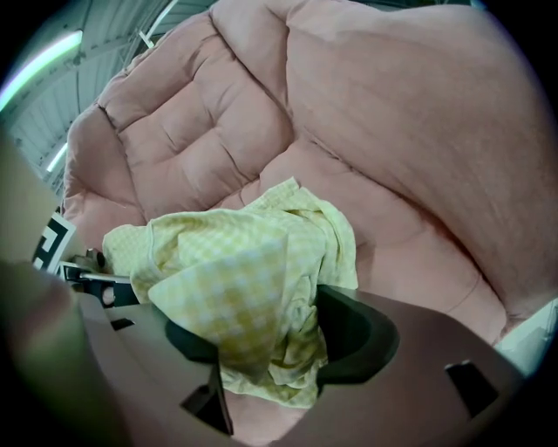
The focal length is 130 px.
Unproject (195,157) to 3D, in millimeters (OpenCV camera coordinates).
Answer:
(-161, -125, 222)

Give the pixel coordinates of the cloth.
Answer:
[245, 280]

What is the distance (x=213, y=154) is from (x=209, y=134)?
0.047 meters

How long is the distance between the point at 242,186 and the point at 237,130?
0.342ft

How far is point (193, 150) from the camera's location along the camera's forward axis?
223mm

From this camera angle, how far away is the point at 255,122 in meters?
0.200

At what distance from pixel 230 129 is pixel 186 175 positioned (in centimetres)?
12.6

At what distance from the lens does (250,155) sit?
0.712ft

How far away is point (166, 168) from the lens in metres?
0.225

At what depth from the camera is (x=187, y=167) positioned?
22.6 centimetres

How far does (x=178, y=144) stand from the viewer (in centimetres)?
21.7

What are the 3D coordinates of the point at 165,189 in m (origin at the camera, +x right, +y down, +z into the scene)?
(-0.238, -0.067, 0.226)

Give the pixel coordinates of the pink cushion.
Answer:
(376,131)

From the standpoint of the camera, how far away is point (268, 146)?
0.691 feet

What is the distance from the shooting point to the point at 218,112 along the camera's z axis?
0.649 ft

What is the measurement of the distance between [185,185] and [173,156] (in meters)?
0.080
